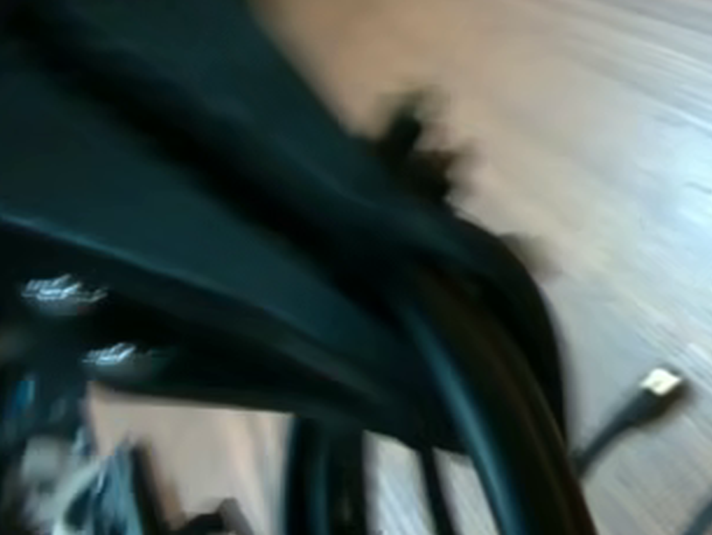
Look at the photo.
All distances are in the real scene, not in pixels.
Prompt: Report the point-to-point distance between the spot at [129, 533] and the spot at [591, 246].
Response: 40.3 cm

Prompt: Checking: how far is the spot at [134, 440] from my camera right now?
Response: 69.3 cm

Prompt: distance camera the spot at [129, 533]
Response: 58.5 cm

